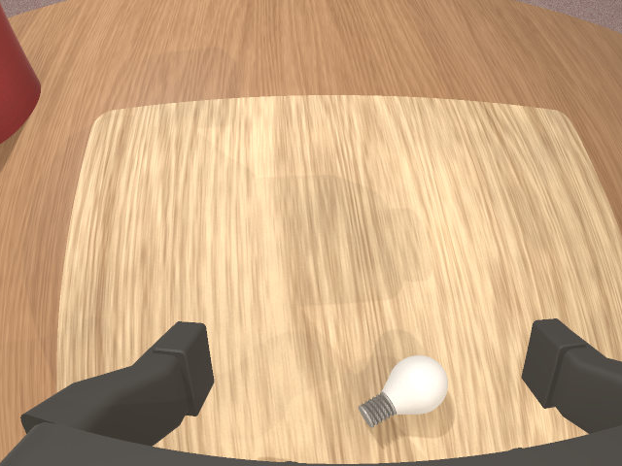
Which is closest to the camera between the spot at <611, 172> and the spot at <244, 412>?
the spot at <244, 412>
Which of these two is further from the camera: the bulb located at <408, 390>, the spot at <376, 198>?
the spot at <376, 198>
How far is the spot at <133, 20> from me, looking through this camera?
0.272 meters
